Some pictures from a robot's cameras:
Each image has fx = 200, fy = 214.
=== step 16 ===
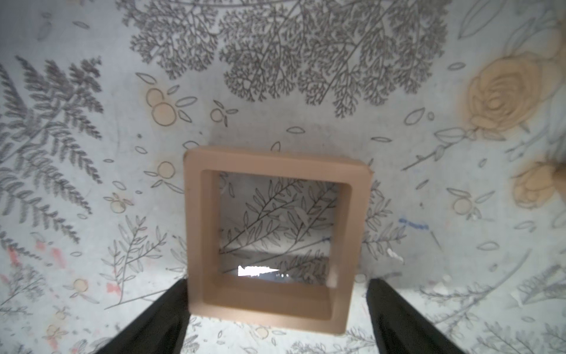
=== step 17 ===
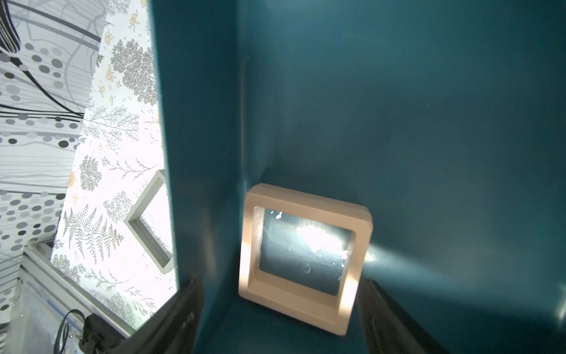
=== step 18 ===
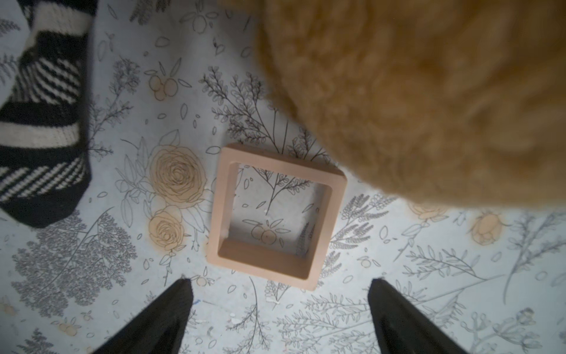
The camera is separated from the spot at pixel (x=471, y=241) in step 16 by 3.6 inches.
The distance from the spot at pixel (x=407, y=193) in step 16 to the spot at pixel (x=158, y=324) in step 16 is 4.4 inches.
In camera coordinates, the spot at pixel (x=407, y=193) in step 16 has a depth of 3.6 inches.
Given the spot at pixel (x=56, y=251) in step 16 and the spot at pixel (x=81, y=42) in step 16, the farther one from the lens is the spot at pixel (x=56, y=251) in step 16.
